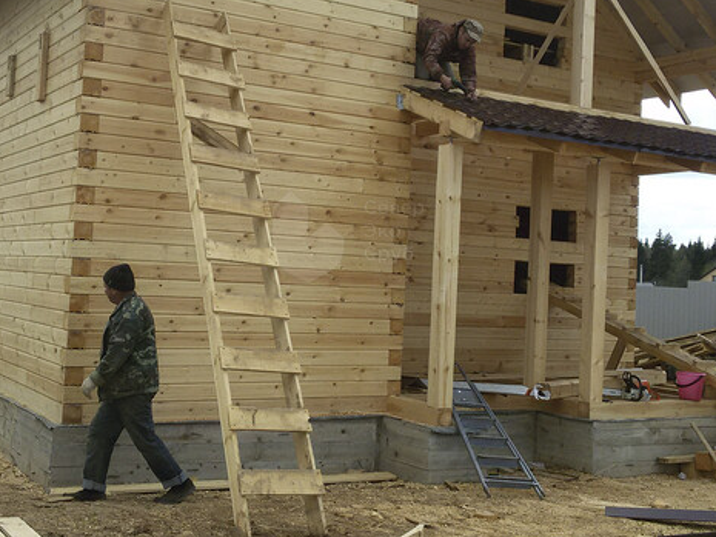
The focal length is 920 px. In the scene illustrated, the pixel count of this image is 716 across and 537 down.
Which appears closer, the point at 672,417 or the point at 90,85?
the point at 90,85

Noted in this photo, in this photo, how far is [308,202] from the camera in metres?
9.12

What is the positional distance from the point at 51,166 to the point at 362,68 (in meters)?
3.24

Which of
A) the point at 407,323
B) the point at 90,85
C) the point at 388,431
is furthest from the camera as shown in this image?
the point at 407,323

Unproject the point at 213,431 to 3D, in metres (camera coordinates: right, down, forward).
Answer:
(-1.33, 1.49, 8.46)

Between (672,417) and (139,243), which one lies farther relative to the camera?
(672,417)

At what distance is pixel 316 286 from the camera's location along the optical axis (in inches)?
360

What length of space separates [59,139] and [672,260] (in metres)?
66.0

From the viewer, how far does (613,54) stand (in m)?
13.3

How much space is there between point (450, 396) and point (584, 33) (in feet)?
14.5

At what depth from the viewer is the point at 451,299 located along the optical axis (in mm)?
8916

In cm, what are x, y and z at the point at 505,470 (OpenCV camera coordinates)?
(153, 208, 960)

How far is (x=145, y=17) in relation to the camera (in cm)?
819

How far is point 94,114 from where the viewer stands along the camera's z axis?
26.0ft

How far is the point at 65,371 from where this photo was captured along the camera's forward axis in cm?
786

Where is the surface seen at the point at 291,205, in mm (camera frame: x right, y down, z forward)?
(-651, -621, 9024)

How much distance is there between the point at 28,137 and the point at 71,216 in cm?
198

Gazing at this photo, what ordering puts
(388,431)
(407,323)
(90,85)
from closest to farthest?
(90,85)
(388,431)
(407,323)

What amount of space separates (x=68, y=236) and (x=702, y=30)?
9380 mm

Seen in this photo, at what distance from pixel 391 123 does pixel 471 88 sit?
2.96ft

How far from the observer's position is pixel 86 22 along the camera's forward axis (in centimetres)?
789

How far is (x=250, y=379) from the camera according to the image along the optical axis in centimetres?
879
